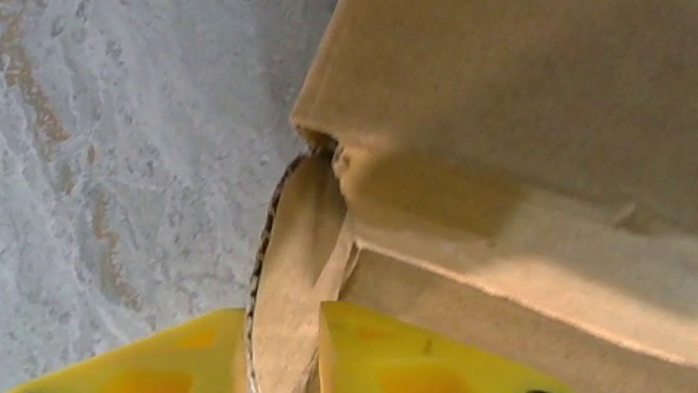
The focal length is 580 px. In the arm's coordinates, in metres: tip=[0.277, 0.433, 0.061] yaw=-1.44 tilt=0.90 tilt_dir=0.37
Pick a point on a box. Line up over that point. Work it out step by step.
Box: at (503, 164)
Going straight down, the gripper lands at: (334, 341)
Gap right in the picture ≈ 0.036 m
Gap up in the picture ≈ 0.018 m
Picture right, in the arm's axes = (cos(yaw), sin(yaw)) = (cos(-1.44), sin(-1.44)) = (0.130, -0.991)
Picture up, in the arm's axes = (-sin(yaw), cos(yaw)) = (0.991, 0.130)
Move = gap right * picture right + gap up * picture up = 0.036 * (0.130, -0.991) + 0.018 * (0.991, 0.130) = (0.023, -0.033) m
Goal = tip + move = (0.277, 0.433) + (0.023, -0.033) = (0.300, 0.400) m
Distance to move = sqrt(0.023^2 + (-0.033)^2) = 0.040 m
Lined up before the move (within 0.02 m)? 0.040 >= 0.02, so no
